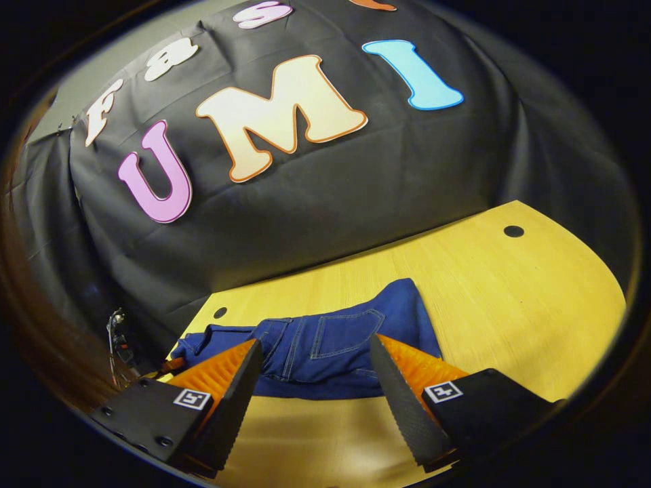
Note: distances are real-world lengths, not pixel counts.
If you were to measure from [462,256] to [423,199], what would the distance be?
0.189 m

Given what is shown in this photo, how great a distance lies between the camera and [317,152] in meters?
0.465

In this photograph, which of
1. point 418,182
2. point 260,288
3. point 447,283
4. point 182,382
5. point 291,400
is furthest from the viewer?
point 260,288

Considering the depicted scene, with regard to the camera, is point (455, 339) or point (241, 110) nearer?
point (455, 339)

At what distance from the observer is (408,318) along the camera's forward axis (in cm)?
30.4

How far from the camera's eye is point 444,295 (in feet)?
1.193

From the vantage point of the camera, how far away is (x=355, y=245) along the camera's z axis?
0.581 metres

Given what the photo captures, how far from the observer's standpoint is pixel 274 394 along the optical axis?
281 mm

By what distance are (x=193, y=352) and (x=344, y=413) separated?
413 millimetres

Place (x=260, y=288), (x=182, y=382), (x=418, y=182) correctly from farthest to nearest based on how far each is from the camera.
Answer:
1. (x=260, y=288)
2. (x=418, y=182)
3. (x=182, y=382)

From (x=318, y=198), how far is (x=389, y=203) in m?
0.177

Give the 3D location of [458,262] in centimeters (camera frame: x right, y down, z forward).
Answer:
(29.9, 4.5, 42.6)

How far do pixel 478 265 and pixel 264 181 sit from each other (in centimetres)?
53.5

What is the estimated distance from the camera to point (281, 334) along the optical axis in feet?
1.236

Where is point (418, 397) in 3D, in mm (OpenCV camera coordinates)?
(44, 77, 68)

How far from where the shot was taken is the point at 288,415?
0.780 ft

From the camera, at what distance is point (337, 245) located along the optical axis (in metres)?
0.579

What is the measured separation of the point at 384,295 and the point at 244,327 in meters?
0.333

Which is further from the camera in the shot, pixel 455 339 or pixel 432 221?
pixel 432 221

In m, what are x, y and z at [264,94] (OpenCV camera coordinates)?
(-0.139, -0.417, 0.399)

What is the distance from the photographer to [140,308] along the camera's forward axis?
721 mm

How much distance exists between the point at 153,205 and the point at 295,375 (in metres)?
0.650

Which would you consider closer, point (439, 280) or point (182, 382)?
point (182, 382)
